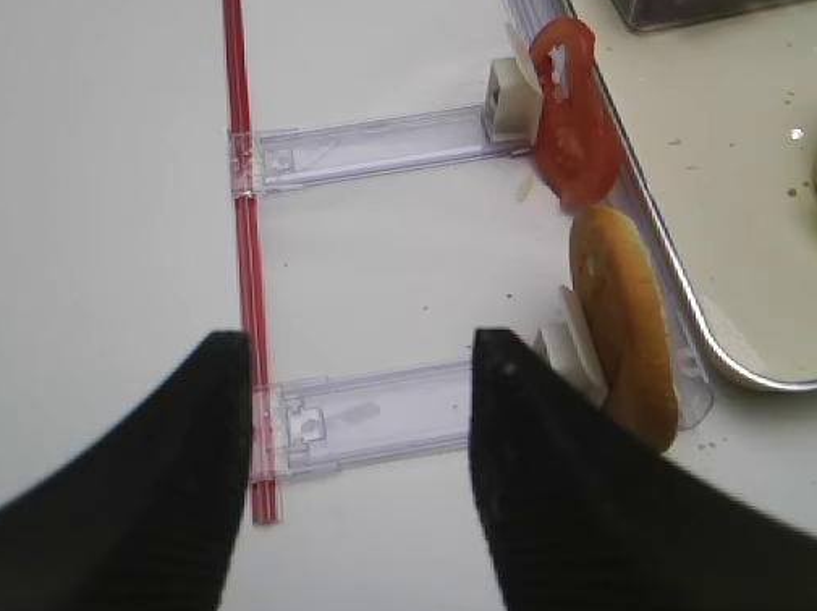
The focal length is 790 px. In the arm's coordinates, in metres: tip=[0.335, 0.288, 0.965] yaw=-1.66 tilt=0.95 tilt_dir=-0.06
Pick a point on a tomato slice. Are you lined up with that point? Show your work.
Tomato slice: at (568, 112)
Going straight down, the gripper lands at: (378, 586)
Gap right in the image ≈ 0.097 m
Gap up in the image ≈ 0.199 m
Image right, in the arm's axes = (cos(yaw), sin(yaw)) = (cos(-1.66), sin(-1.66)) = (-0.089, -0.996)
Image up, in the arm's axes = (-sin(yaw), cos(yaw)) = (0.996, -0.089)
Move = gap right × image right + gap up × image up = 0.097 × (-0.089, -0.996) + 0.199 × (0.996, -0.089) = (0.190, -0.114) m
Goal = tip + move = (0.335, 0.288) + (0.190, -0.114) = (0.525, 0.174) m
Distance to move = √(0.190² + (-0.114)²) = 0.222 m
Lined up (within 0.02 m)? 0.222 ≥ 0.02, so no
